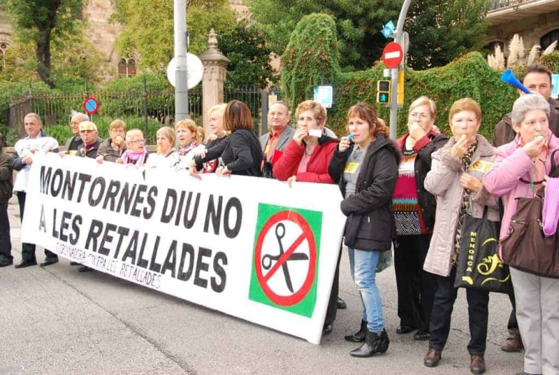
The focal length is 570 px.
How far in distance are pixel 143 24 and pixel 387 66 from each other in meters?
15.2

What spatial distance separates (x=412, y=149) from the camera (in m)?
4.38

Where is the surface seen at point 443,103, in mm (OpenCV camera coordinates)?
(4851, -2472, 16859)

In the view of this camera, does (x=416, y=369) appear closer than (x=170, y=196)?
Yes

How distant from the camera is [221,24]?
26.5 m

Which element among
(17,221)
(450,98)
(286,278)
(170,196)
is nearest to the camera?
(286,278)

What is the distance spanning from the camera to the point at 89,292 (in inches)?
230

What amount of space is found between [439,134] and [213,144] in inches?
87.8

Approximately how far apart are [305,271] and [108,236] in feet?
8.74

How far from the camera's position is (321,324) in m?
4.27

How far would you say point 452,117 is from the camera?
3941 mm

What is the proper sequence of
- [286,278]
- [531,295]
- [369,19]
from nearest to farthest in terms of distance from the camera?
[531,295] → [286,278] → [369,19]

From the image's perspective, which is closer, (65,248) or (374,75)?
(65,248)

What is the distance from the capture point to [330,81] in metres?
17.9

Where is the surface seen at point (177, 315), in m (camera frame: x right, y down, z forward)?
(-0.90, 1.13, 5.06)

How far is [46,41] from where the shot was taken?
24906 millimetres

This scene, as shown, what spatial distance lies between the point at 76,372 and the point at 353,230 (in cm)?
213

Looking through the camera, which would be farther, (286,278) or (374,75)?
(374,75)

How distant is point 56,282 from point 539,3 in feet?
76.4

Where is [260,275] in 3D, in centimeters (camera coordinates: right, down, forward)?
(-15, 72, 468)

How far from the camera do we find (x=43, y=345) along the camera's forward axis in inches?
172

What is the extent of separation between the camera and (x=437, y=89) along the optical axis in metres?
16.9

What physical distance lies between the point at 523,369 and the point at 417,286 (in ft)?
3.50
